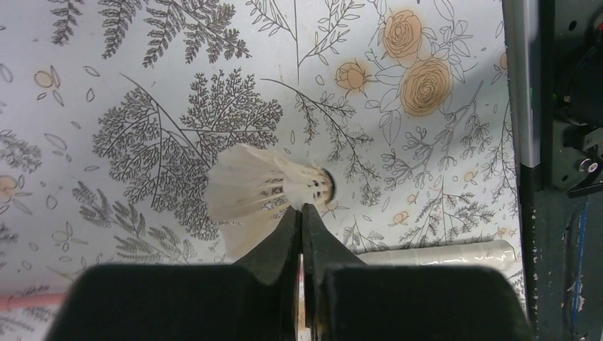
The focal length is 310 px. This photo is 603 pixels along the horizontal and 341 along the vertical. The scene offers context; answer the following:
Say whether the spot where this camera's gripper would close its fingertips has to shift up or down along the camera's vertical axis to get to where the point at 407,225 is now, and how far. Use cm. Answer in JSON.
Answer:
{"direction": "down", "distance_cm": 2.6}

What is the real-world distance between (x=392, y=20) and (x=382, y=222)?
0.491 ft

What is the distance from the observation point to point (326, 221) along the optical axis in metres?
0.236

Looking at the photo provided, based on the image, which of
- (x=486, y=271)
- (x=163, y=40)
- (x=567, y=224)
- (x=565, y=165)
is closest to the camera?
(x=486, y=271)

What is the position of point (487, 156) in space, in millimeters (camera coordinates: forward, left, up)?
(254, -152, 14)

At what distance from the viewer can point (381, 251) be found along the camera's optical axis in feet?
0.869

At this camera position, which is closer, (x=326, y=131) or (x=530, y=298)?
(x=326, y=131)

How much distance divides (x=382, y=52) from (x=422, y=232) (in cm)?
16.3

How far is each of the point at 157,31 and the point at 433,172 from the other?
0.210m

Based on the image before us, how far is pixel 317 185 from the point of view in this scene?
0.697 ft

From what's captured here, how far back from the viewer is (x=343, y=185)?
22.5 centimetres

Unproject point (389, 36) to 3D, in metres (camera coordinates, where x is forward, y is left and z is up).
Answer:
(0.184, -0.051, 0.083)

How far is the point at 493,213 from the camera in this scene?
290 mm

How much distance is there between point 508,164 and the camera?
0.264 m

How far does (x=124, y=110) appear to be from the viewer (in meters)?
0.163

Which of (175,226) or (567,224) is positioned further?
(567,224)

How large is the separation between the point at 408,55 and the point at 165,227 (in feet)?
0.630

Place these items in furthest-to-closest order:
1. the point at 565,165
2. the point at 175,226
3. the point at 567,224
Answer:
the point at 567,224, the point at 565,165, the point at 175,226

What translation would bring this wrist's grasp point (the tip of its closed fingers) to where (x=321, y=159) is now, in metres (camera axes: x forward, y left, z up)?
(0.061, -0.012, 0.028)

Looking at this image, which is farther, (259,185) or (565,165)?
(565,165)

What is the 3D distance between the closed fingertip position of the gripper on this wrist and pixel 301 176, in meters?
0.055

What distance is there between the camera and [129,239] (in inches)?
7.77

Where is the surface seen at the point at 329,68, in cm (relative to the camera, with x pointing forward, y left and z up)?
(18.3, -1.5, 6.3)

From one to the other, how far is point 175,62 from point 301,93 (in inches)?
2.81

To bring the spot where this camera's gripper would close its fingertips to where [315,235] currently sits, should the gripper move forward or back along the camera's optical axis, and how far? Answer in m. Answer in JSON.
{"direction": "back", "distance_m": 0.047}

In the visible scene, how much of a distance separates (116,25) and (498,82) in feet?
0.798

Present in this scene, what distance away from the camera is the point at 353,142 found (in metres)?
0.211
